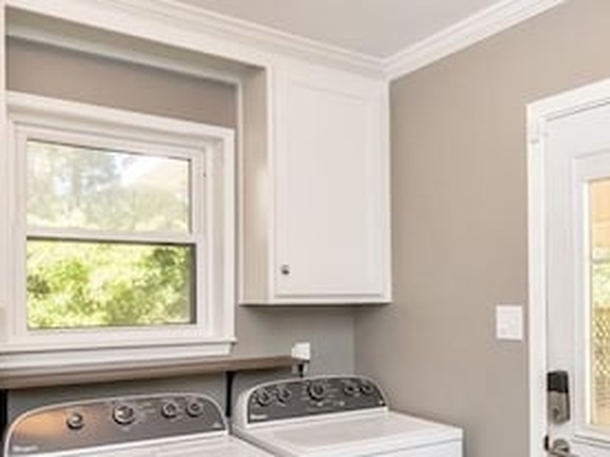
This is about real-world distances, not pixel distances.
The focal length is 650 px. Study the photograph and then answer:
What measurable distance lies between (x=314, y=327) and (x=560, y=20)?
5.49 ft

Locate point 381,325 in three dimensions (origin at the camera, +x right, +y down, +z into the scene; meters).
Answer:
(0.35, 0.45, 2.94)

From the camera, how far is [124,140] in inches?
111

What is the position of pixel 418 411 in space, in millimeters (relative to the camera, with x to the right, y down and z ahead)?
(485, 781, 2671)

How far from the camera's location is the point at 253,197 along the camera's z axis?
2.82 metres

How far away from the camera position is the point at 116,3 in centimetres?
247

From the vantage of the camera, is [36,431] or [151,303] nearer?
[36,431]

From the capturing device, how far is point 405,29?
2.62 meters

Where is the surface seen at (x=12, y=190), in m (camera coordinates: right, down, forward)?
(-1.02, -0.12, 2.57)

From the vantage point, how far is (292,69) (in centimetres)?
279

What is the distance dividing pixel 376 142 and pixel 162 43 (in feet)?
3.10

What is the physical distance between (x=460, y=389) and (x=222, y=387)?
3.31 ft

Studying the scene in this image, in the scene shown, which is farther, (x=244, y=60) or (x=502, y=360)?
(x=244, y=60)

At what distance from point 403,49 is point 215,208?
105 centimetres

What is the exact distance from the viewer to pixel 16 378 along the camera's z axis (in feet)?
7.81

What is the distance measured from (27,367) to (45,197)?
635mm

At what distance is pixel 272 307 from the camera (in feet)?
9.70

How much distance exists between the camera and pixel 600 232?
77.1 inches

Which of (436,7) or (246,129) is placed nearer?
(436,7)

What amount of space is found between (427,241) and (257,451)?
3.56 feet

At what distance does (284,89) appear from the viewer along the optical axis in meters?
2.76
